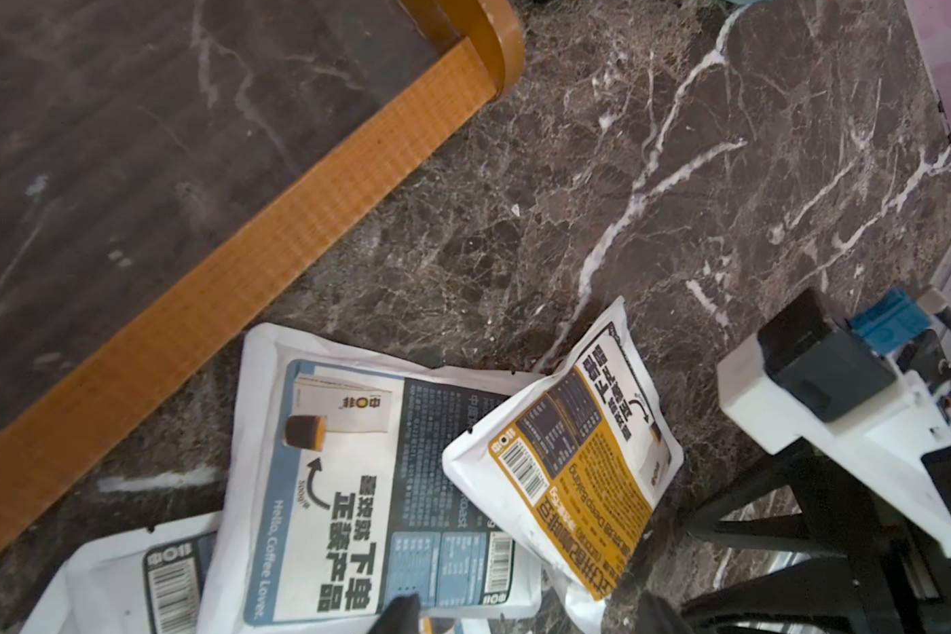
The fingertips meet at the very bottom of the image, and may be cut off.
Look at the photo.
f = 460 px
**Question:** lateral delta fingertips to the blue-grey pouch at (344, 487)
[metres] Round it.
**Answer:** left by 0.06 m

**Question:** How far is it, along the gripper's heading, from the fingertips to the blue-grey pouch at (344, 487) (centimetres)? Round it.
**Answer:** approximately 6 cm

